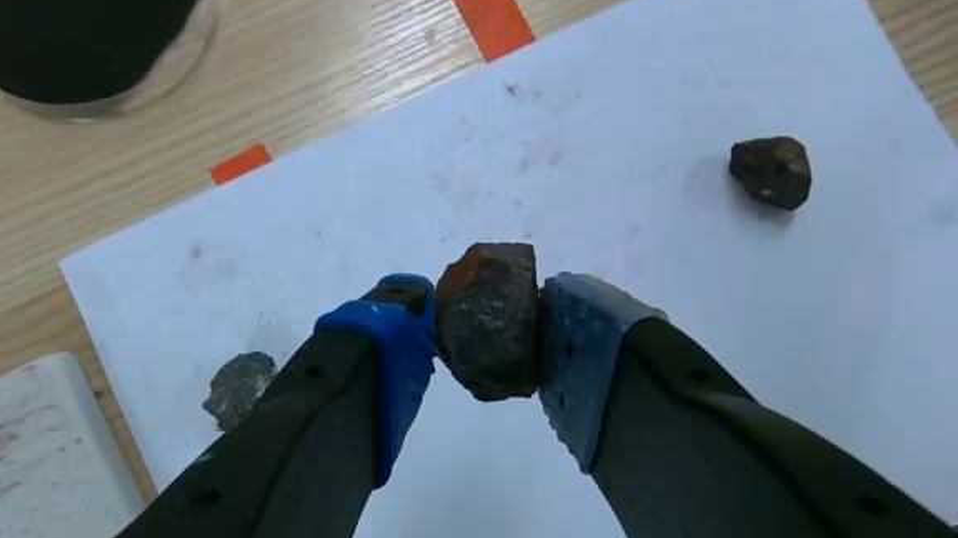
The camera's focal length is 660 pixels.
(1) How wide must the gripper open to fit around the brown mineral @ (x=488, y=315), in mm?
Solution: ~21 mm.
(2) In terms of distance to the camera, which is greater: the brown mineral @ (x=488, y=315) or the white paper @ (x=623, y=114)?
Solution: The white paper.
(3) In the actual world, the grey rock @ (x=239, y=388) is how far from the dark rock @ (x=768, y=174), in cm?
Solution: ~18.1 cm.
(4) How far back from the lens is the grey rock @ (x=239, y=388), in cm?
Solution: ~19.3 cm.
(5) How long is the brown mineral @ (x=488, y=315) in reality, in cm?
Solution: ~3.3 cm.
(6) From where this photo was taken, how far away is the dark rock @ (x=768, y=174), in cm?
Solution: ~21.3 cm.
